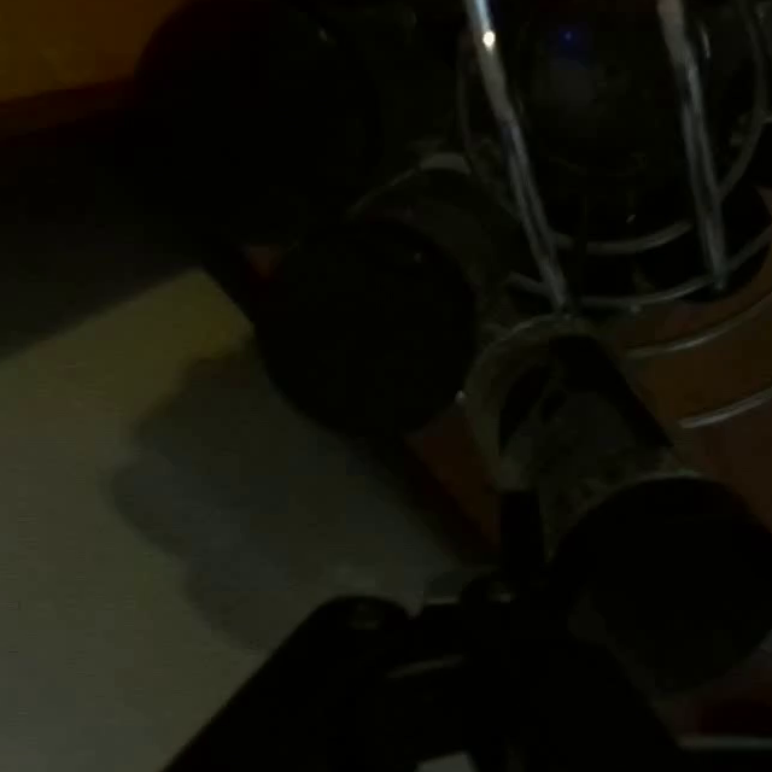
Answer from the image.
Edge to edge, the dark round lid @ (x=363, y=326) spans 0.04 m.
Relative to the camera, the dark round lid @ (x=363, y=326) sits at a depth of 0.18 m.
